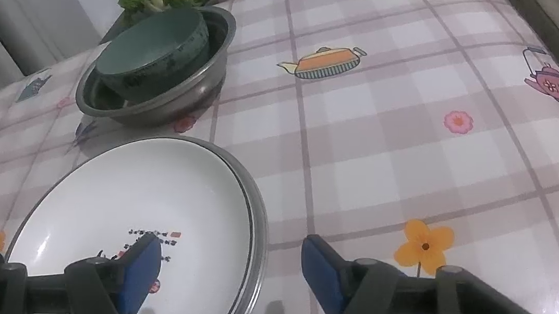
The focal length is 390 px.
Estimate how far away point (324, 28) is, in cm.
37.5
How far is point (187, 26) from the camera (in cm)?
37.3
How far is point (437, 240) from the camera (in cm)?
19.2
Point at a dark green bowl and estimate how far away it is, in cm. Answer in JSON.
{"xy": [146, 49], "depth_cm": 40.3}
